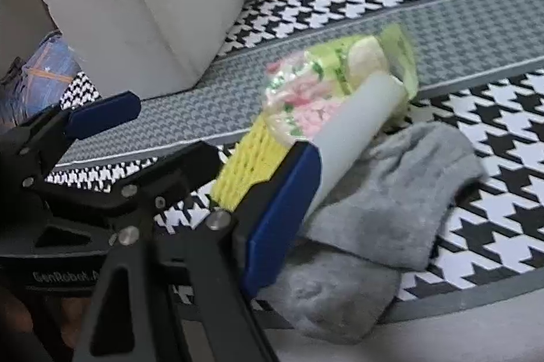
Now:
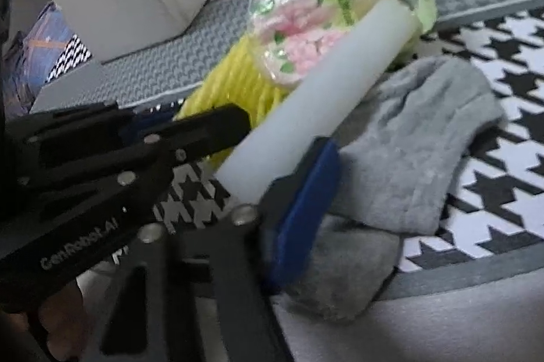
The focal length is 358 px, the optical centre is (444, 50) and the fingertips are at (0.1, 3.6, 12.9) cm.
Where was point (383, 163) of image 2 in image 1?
[383, 211]
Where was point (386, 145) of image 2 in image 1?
[384, 196]
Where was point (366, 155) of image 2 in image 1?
[368, 204]
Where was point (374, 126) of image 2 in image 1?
[375, 180]
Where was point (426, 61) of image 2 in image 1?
[419, 126]
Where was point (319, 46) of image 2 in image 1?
[322, 113]
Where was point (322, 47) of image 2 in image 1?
[324, 114]
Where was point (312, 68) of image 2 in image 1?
[317, 131]
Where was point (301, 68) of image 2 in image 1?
[307, 132]
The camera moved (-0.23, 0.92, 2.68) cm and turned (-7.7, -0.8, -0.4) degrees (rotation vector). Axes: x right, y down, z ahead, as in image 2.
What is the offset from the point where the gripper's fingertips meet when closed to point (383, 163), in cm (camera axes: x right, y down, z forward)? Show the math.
Same point in image 1: (383, 211)
Lens distortion: too large to triangulate
Estimated depth ≈ 11.9 cm
Right of the camera ≈ -2.1 cm
Down from the camera ≈ 4.0 cm
From the fingertips = (right, down, depth) - fingertips = (-2.1, 4.0, 11.9) - (0.1, 3.6, 12.9) = (-2.2, 0.4, -1.0) cm
Would closing now pinch that exact spot? maybe
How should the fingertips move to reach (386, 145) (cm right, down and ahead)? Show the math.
Same point in image 1: (384, 196)
Lens distortion: too large to triangulate
Estimated depth ≈ 12.7 cm
Right of the camera ≈ -2.2 cm
Down from the camera ≈ 3.5 cm
From the fingertips = (right, down, depth) - fingertips = (-2.2, 3.5, 12.7) - (0.1, 3.6, 12.9) = (-2.3, -0.1, -0.2) cm
Would closing now pinch that exact spot? maybe
